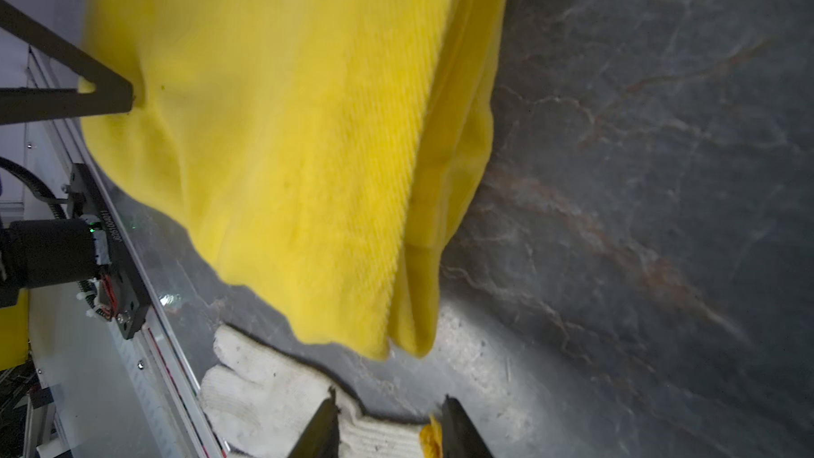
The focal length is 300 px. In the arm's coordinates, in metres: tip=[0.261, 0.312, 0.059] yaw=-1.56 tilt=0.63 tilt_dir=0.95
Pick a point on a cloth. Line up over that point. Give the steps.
Cloth: pixel (302, 135)
Where the gripper would land: (440, 359)
Gap right in the picture ≈ -0.020 m
Gap up in the picture ≈ 0.081 m
Picture right, in the arm's axes = (cos(yaw), sin(yaw)) = (cos(-1.56), sin(-1.56)) = (0.011, -1.000)
Picture up, in the arm's axes = (-sin(yaw), cos(yaw)) = (1.000, 0.011)
Move = gap right × picture right + gap up × picture up = -0.020 × (0.011, -1.000) + 0.081 × (1.000, 0.011) = (0.081, 0.021) m
Goal = tip + move = (0.261, 0.312) + (0.081, 0.021) = (0.342, 0.333) m
Length of the move = √(0.081² + 0.021²) = 0.084 m
Lined up to begin with (within 0.02 m)? 0.084 ≥ 0.02, so no
